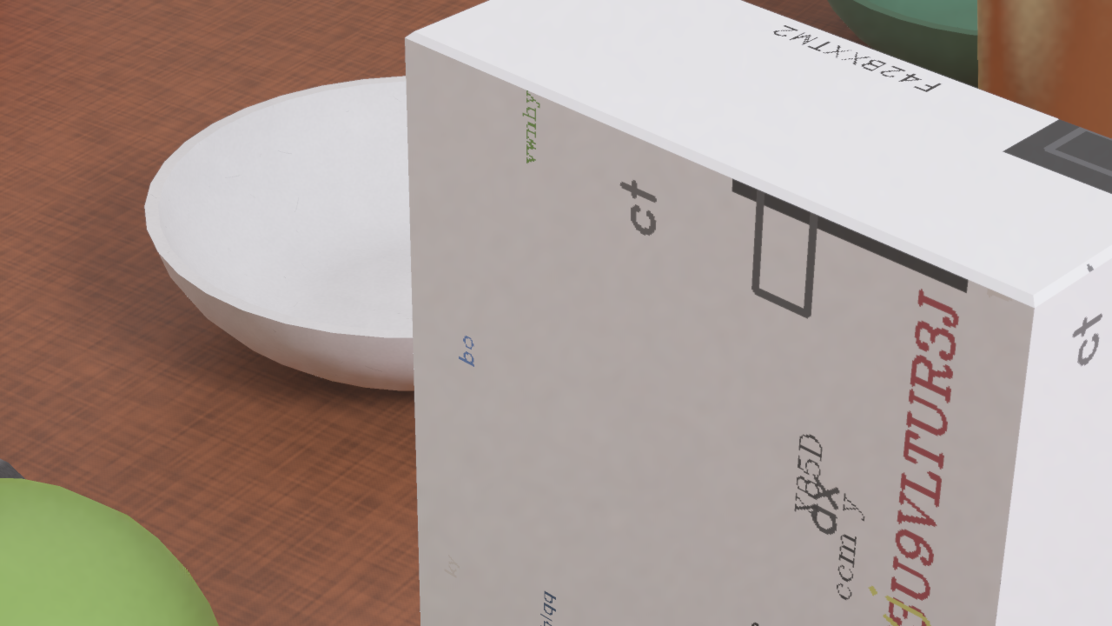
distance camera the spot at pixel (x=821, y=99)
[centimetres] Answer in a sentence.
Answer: The camera is 28.1 cm from the spot at pixel (x=821, y=99).
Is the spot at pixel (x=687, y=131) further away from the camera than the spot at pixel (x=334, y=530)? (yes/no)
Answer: no
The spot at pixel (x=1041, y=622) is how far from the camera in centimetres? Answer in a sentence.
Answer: I'd estimate 27.3 cm.
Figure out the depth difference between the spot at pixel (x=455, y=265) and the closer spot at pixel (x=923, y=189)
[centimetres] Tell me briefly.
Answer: 4.3 cm.
